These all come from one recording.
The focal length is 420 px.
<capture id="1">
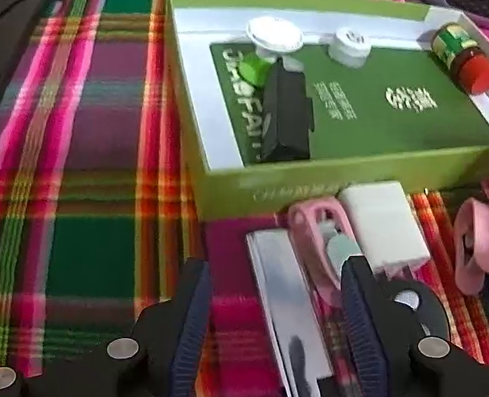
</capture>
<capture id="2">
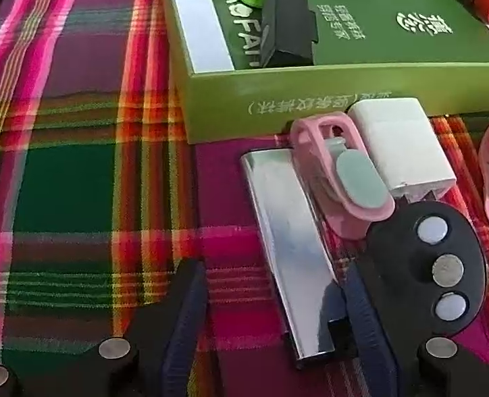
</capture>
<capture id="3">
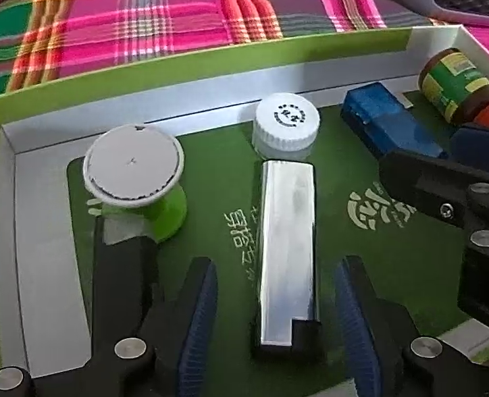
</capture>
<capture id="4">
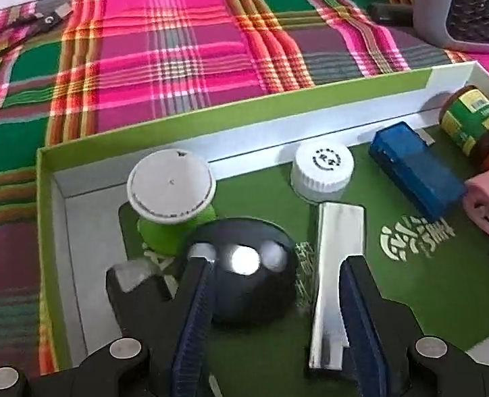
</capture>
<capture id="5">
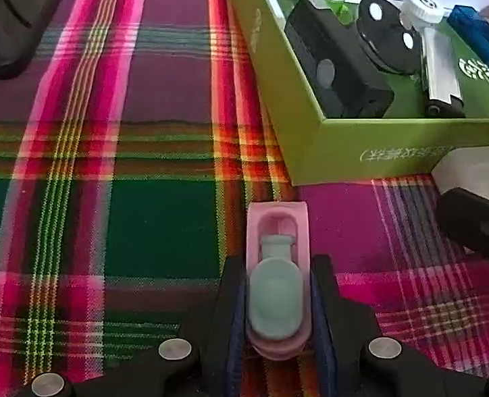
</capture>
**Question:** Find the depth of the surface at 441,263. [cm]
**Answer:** 14.7 centimetres

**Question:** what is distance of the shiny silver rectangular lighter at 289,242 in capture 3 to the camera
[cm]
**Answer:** 14.5 centimetres

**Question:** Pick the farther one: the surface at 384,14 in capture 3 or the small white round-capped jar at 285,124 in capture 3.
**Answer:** the surface at 384,14 in capture 3

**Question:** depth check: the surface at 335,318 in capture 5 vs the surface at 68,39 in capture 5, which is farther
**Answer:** the surface at 68,39 in capture 5

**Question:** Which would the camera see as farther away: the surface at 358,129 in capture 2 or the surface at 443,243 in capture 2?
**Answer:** the surface at 358,129 in capture 2

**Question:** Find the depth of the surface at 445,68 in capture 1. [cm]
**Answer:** 29.0 centimetres

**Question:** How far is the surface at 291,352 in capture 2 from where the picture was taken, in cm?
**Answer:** 12.2 centimetres

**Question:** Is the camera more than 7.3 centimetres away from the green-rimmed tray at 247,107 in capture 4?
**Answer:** yes

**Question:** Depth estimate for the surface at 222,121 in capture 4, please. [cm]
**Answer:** 18.4 centimetres

